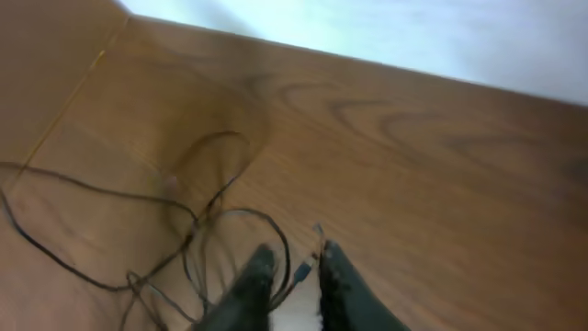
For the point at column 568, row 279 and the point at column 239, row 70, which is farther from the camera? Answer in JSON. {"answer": "point at column 239, row 70"}
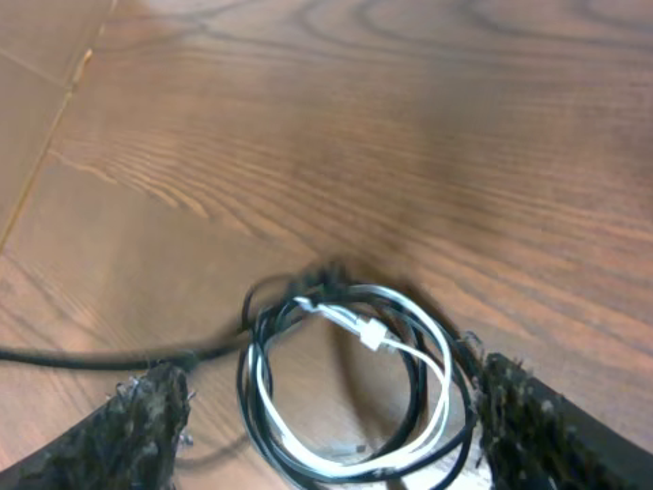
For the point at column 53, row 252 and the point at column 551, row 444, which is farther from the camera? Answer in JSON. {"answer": "point at column 53, row 252"}
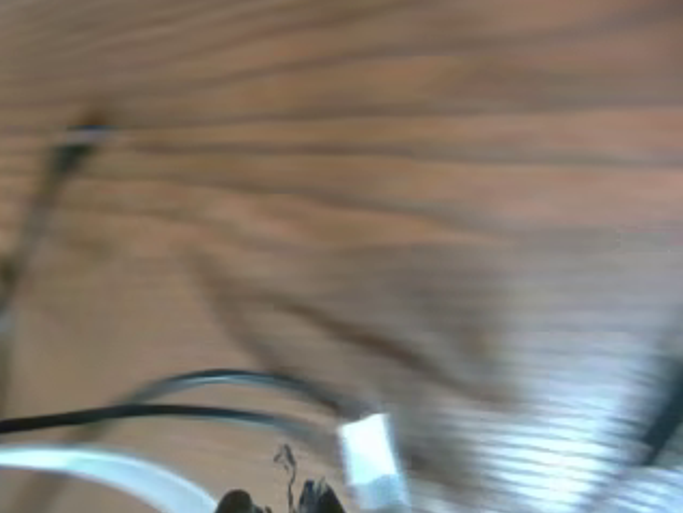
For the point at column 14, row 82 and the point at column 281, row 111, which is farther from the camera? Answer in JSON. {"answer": "point at column 14, row 82"}
